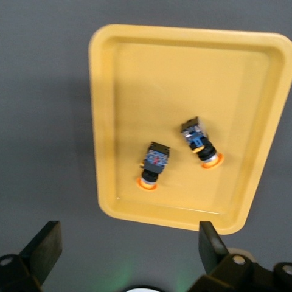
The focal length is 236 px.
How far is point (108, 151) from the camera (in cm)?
40.4
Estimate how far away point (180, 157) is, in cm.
40.2
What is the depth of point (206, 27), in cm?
30.9
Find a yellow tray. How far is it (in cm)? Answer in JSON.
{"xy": [121, 79], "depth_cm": 35.7}
